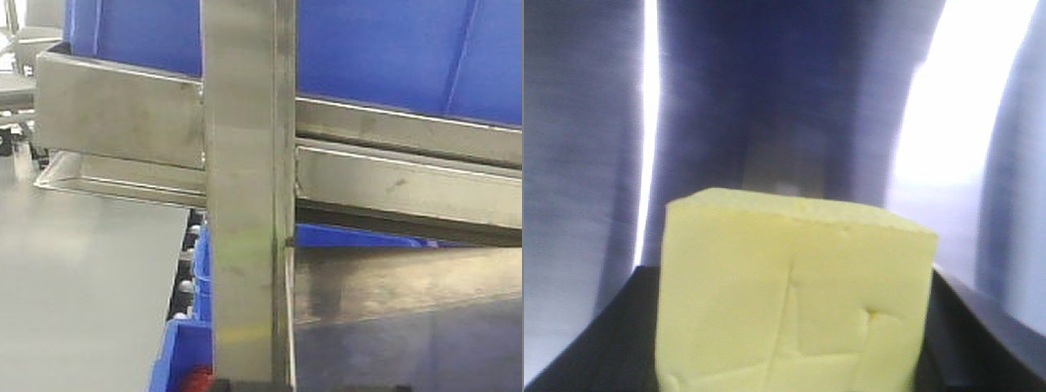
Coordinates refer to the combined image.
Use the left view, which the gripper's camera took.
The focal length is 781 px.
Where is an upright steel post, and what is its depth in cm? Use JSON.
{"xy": [248, 145], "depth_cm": 54.9}
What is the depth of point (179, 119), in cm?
58.6
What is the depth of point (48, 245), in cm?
273.0
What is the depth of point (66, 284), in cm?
243.4
